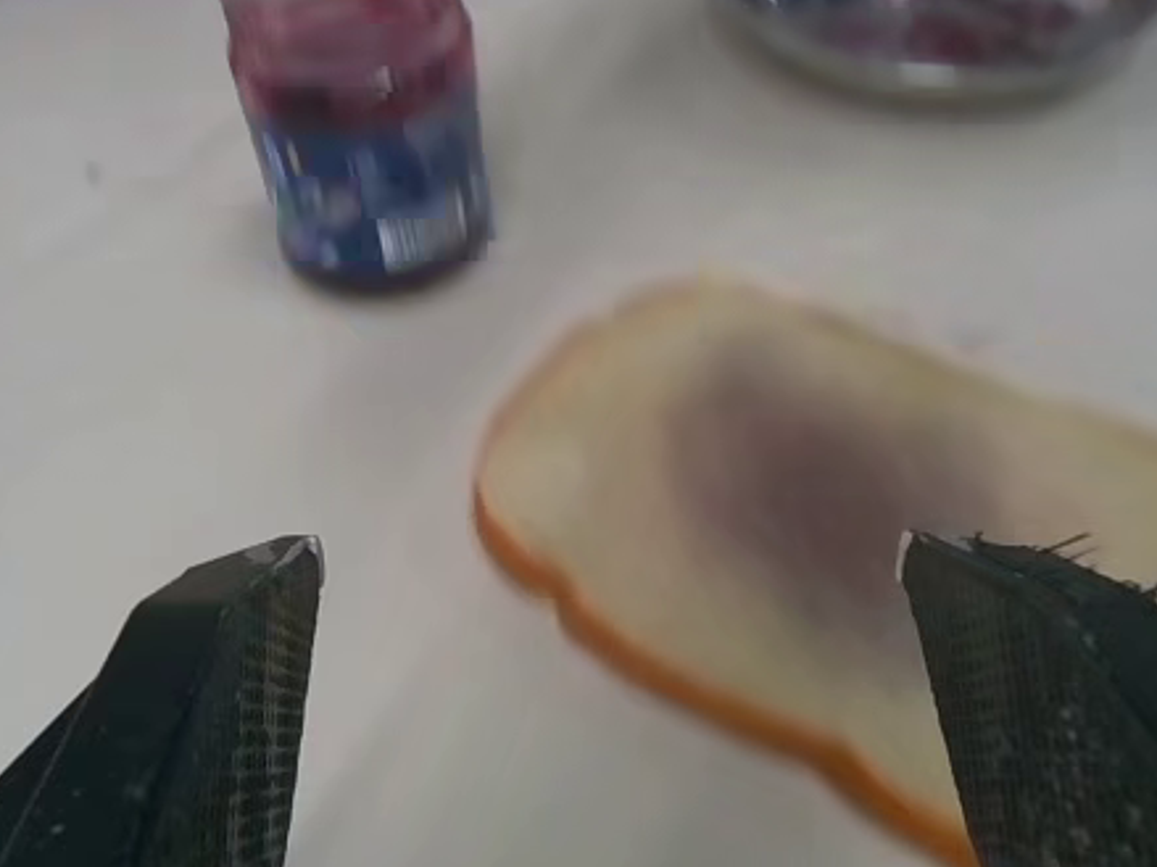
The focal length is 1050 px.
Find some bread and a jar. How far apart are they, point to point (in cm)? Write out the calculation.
Bread: pixel (818, 528), depth ≈ 20.5 cm
Jar: pixel (357, 88), depth ≈ 22.4 cm
Offset across the image ≈ 13.3 cm
Depth offset = 22.4 − 20.5 = 1.9 cm
Total distance = √(offset across the image² + depth offset²) = √(13.3² + 1.9²) = 13.4 cm
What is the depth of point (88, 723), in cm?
6.7
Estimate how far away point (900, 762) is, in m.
0.174
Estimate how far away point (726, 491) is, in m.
0.211
